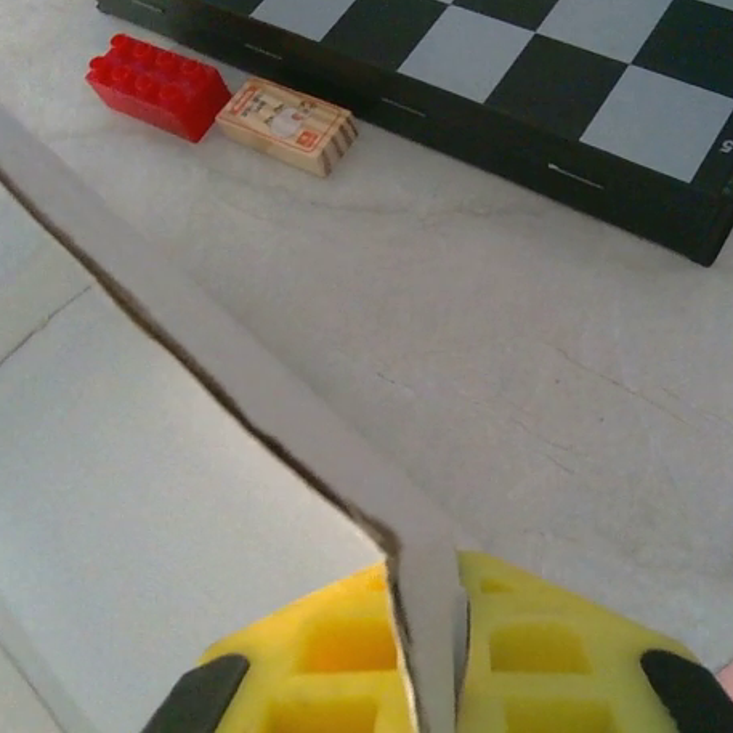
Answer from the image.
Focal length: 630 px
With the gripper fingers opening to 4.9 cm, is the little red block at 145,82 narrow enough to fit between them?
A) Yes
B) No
A

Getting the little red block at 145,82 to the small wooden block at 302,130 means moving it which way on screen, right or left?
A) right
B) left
A

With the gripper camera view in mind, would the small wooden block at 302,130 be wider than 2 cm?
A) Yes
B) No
A

